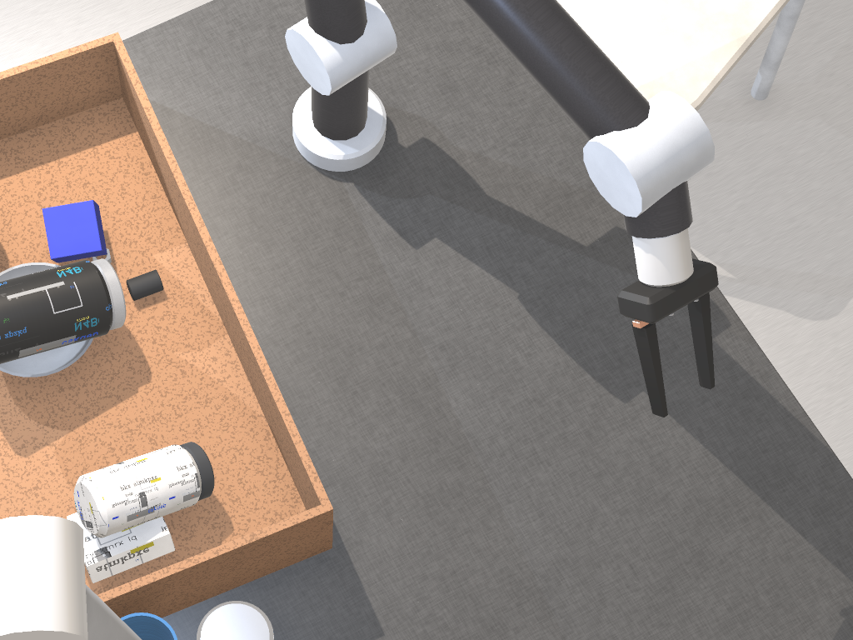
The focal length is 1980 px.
camera depth of the jar seen at (143, 488) (metres): 1.97
Distance (the cylinder seen at (144, 285), the surface at (117, 215)) (metres): 0.11
distance camera to the block seen at (74, 231) (metres): 2.12
